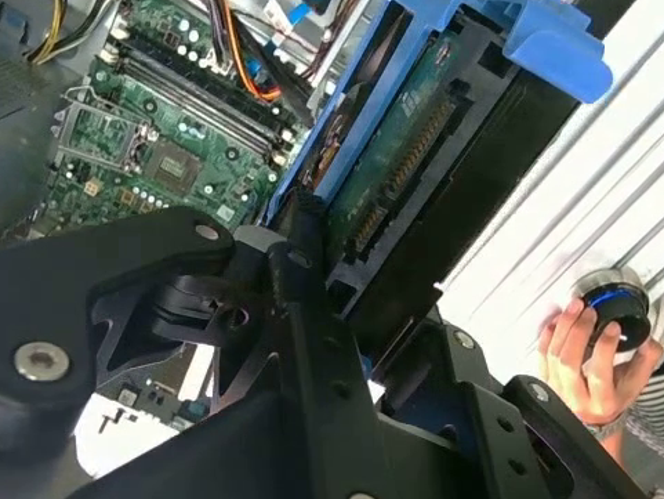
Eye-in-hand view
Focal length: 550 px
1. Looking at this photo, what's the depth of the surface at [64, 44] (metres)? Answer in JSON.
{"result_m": 0.413}
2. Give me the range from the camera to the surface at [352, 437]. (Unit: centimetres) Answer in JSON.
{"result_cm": 7.2}
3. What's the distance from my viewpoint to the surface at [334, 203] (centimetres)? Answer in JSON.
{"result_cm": 14.8}
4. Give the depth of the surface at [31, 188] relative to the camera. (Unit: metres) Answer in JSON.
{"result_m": 0.456}
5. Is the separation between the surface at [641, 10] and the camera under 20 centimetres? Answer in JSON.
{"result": false}
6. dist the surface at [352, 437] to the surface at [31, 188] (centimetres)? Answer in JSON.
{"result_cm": 46.8}
